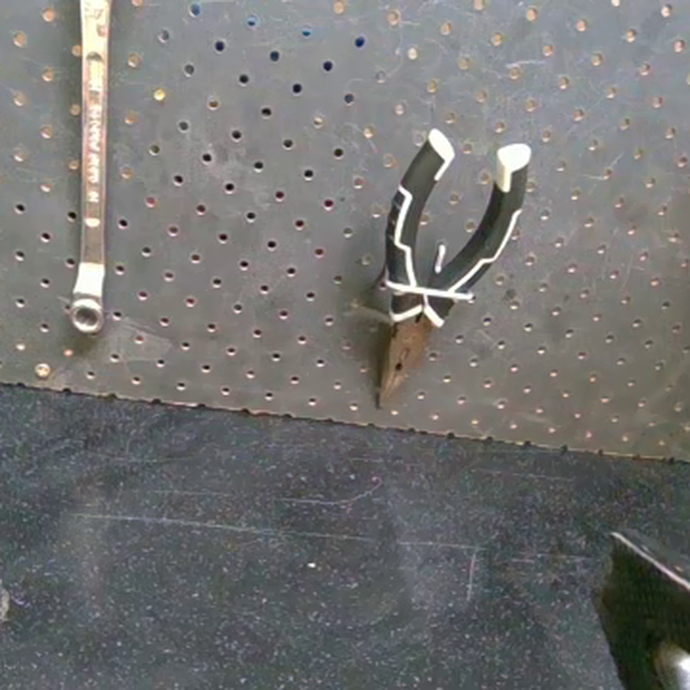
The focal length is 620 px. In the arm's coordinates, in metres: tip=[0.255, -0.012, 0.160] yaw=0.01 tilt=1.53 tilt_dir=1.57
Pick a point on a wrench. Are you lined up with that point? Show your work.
Wrench: at (89, 163)
Spot straight below the gripper: below the image
Gap right in the image ≈ -0.110 m
Gap up in the image ≈ 0.235 m
Image right, in the arm's axes = (cos(yaw), sin(yaw)) = (cos(0.01), sin(0.01)) = (1.000, 0.010)
Image up, in the arm's axes = (-sin(yaw), cos(yaw)) = (-0.010, 1.000)
Move = gap right * image right + gap up * image up = -0.110 * (1.000, 0.010) + 0.235 * (-0.010, 1.000) = (-0.112, 0.234) m
Target = tip + move = (0.255, -0.012) + (-0.112, 0.234) = (0.143, 0.222) m
Distance to move = sqrt((-0.112)^2 + 0.234^2) = 0.259 m
Lined up (within 0.02 m)? 0.259 >= 0.02, so no
